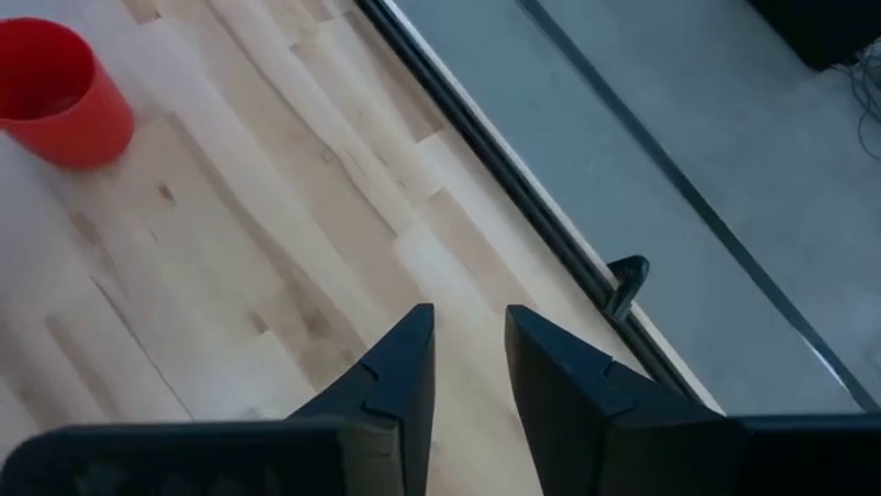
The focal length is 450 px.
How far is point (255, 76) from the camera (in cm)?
45.6
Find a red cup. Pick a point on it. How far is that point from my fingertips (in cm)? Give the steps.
Where the fingertips would meet: pixel (482, 323), depth ≈ 10.9 cm
Red cup: pixel (87, 138), depth ≈ 34.7 cm
Forward = object depth - fingertip depth = 34.7 - 10.9 = 23.8 cm
Right of the fingertips ≈ -28.5 cm
Down from the fingertips ≈ -10.3 cm
Distance = sqrt(forward^2 + right^2 + down^2) = sqrt(23.8^2 + (-28.5)^2 + (-10.3)^2) = 38.5 cm
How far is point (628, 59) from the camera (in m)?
1.759
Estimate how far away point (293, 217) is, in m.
0.427
